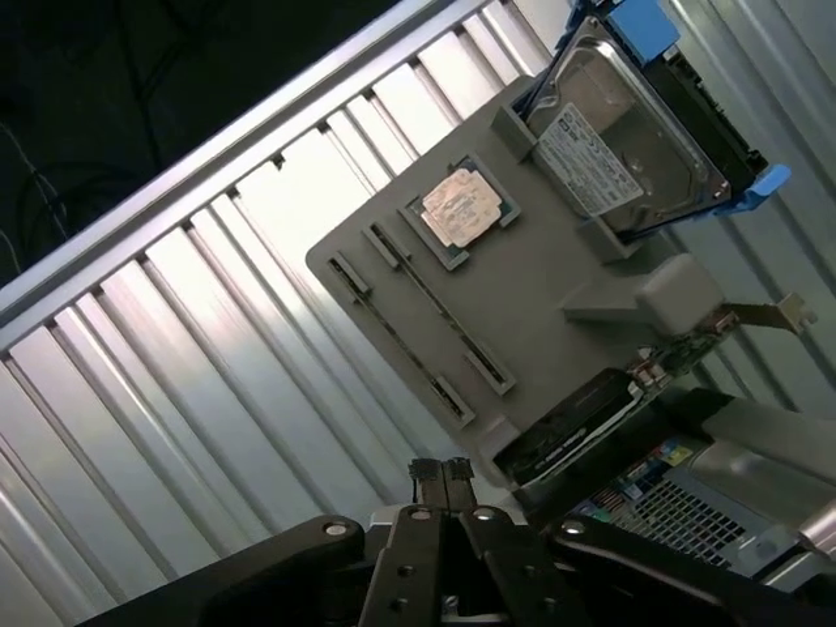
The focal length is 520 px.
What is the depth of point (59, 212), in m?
1.181
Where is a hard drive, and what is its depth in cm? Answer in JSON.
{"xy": [622, 156], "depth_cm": 25.9}
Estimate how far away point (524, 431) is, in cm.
35.5
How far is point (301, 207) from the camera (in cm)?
36.5
